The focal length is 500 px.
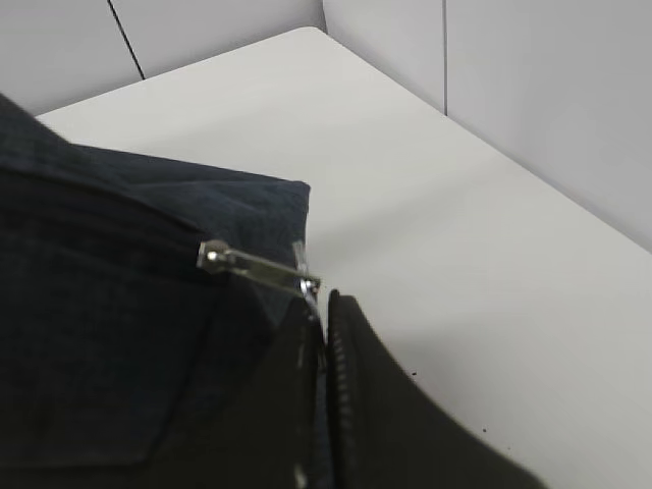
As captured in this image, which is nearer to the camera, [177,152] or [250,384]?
[250,384]

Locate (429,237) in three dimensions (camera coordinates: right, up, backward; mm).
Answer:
(77, -9, -379)

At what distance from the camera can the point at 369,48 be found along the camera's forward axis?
0.618 m

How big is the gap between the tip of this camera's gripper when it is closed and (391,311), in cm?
22.0

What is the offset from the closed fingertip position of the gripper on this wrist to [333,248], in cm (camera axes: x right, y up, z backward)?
(0.5, 0.8, -27.0)

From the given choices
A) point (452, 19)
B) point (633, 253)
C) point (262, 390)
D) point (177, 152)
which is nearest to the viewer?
point (262, 390)

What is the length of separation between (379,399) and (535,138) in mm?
369

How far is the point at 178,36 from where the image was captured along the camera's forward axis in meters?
0.806

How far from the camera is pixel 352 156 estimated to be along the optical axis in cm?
48.2

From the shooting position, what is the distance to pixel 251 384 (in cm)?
8.1

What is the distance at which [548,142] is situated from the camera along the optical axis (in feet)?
1.266

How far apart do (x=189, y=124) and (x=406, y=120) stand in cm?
26.0

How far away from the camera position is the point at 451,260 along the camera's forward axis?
14.11 inches

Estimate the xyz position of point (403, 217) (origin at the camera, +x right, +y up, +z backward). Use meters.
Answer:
(0.061, 0.007, -0.402)

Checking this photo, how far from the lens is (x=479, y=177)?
42.1cm

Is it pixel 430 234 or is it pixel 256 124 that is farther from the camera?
pixel 256 124

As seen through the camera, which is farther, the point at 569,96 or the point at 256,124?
the point at 256,124

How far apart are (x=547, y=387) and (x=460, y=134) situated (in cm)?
26.4

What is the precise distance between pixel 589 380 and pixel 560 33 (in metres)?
0.220

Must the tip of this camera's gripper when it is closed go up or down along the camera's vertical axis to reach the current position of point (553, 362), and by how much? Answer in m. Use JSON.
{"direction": "down", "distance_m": 0.052}

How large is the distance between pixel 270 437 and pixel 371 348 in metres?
0.031

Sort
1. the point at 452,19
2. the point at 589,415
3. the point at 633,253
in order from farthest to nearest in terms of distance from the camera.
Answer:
the point at 452,19 > the point at 633,253 > the point at 589,415

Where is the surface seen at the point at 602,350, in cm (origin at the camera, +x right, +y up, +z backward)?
(15.5, -7.1, -28.6)

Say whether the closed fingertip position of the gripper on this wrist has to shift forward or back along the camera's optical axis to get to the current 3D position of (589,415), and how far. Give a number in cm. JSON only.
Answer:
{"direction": "forward", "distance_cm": 14.0}

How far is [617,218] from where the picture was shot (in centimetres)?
35.1

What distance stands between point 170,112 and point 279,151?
20.1cm

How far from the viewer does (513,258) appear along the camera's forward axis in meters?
0.348
